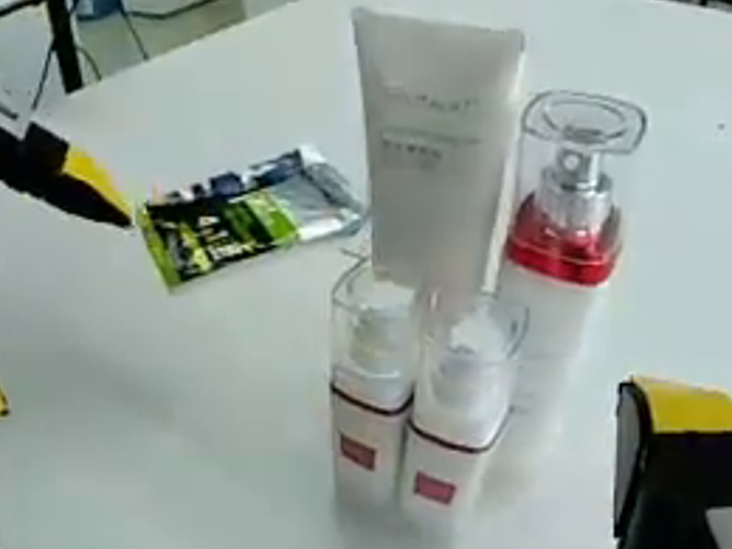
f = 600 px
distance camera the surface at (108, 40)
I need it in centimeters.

308.8 centimeters.

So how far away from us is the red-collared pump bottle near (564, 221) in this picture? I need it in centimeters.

Its depth is about 18.3 centimeters.

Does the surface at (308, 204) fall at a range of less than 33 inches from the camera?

yep

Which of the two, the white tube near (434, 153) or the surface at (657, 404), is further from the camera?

It would be the white tube near (434, 153).

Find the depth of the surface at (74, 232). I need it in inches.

Looks like 16.3 inches.

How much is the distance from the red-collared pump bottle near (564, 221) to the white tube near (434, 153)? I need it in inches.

About 2.0 inches, straight-line.

